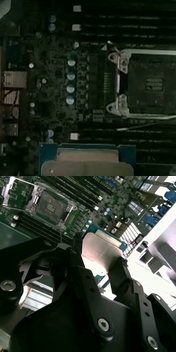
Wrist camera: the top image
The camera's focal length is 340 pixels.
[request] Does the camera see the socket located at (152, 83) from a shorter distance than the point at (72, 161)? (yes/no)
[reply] no
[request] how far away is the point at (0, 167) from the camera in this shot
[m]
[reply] 0.336 metres
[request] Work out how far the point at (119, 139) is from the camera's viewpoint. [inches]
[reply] 14.8 inches
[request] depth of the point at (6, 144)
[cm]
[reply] 35.5 centimetres
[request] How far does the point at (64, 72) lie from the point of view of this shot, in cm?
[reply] 36.9 centimetres
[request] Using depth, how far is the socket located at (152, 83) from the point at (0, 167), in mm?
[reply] 182 millimetres
